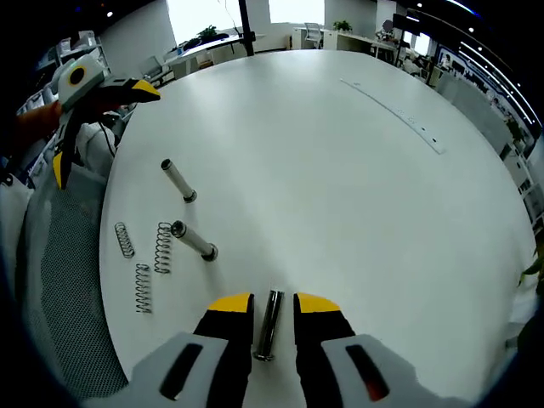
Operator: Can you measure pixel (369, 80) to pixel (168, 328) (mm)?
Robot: 656 millimeters.
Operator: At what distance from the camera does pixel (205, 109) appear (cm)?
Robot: 29.6 centimeters.
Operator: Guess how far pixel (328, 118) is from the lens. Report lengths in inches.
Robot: 9.8 inches.
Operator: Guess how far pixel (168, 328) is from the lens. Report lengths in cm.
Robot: 12.2 centimeters.
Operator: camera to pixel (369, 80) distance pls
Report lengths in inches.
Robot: 14.1 inches.
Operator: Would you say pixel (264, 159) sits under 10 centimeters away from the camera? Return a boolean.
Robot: False
